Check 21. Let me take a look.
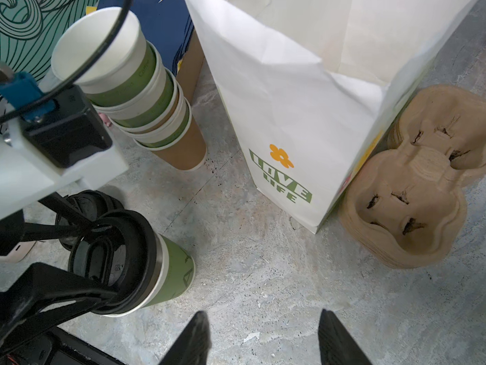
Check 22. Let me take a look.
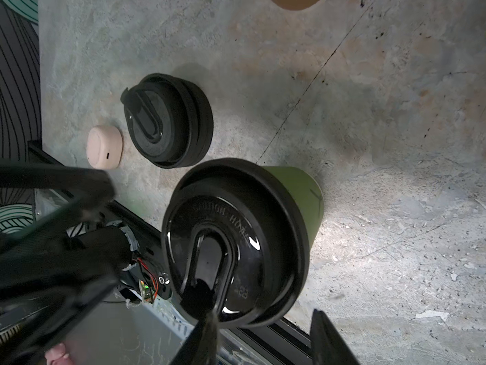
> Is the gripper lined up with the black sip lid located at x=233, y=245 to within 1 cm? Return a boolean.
False
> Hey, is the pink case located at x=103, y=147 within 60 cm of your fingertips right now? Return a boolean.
True
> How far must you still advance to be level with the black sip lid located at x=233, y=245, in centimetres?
2.4
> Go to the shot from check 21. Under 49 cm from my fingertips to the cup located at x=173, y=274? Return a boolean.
True
